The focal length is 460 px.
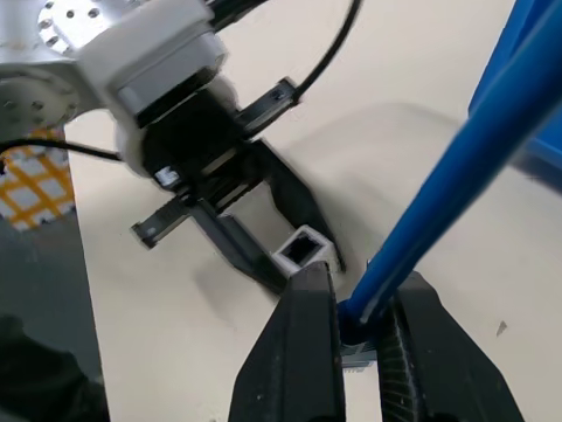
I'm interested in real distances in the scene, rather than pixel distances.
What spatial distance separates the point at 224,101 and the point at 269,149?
0.03 m

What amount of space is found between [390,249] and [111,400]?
0.687 feet

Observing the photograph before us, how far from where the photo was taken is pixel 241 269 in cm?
20.7

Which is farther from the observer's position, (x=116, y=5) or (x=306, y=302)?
(x=116, y=5)

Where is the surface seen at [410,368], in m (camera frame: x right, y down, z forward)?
(0.018, 0.022, 0.063)

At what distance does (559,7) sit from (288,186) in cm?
17.7

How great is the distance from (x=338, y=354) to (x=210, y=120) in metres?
0.16

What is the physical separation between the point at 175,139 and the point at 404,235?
6.44 inches

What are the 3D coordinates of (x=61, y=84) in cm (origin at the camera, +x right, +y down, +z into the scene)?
(-10.5, -6.0, 22.8)

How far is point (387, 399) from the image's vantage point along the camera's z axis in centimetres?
7.2

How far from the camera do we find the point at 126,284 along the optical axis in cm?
28.1

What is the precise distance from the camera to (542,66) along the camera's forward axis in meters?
0.04

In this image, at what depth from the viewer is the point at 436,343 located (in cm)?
6.6

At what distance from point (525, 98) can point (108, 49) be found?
0.14m

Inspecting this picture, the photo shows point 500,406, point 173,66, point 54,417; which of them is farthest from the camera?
point 54,417

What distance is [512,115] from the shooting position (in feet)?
0.15

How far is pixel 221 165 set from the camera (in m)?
0.21

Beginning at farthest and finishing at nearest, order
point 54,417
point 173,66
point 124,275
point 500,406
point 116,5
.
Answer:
point 54,417 > point 124,275 > point 116,5 > point 173,66 > point 500,406

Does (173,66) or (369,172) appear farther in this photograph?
(369,172)

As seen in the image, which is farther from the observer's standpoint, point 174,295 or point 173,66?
point 174,295

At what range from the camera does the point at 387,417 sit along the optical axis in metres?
0.07

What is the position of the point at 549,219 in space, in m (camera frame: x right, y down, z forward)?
(0.119, 0.004, 0.198)

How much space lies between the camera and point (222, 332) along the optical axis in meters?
0.23
